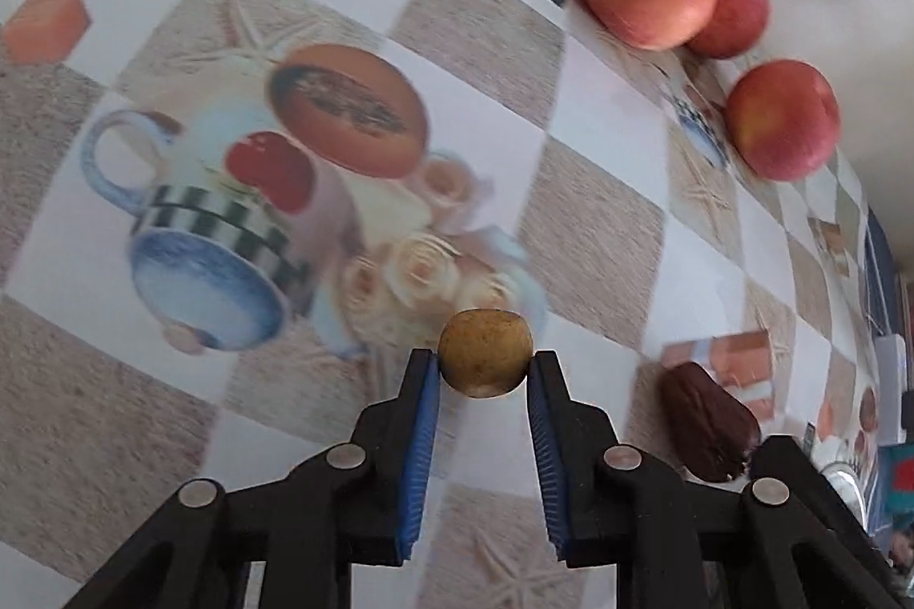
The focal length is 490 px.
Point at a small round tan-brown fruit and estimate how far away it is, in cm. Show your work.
Position in the image: (484, 347)
Endpoints: (485, 309), (485, 397)
Span in pixels = 397 - 309 = 88 px
True span ≈ 2.2 cm
Distance from the camera = focal length * true span / span in pixels = 490 * 2.2 / 88 = 12.2 cm
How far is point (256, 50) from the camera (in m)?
0.128
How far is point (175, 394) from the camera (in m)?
0.097
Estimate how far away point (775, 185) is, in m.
0.295
